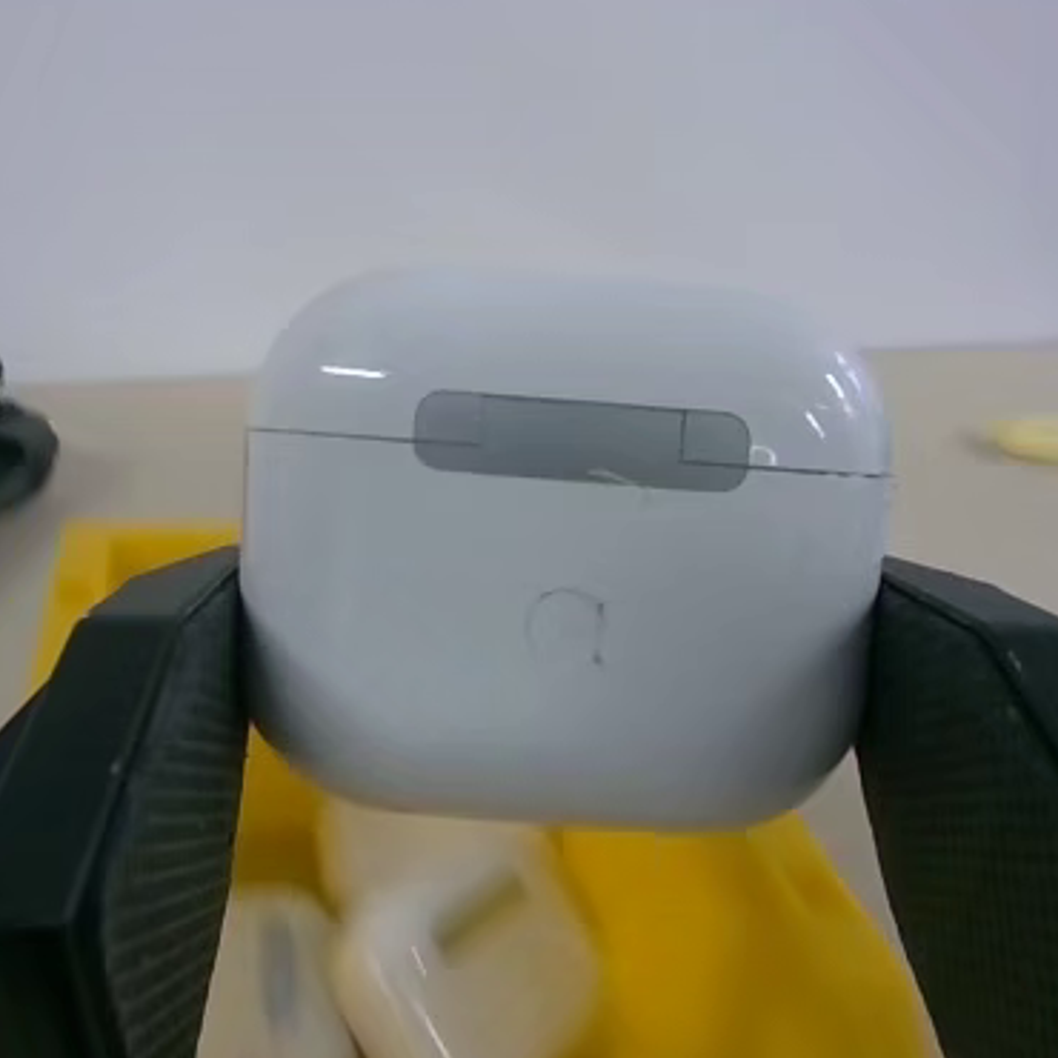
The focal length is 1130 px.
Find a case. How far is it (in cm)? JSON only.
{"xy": [564, 544], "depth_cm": 8.6}
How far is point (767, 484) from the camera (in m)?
0.085
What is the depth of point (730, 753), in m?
0.088
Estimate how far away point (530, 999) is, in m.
0.187
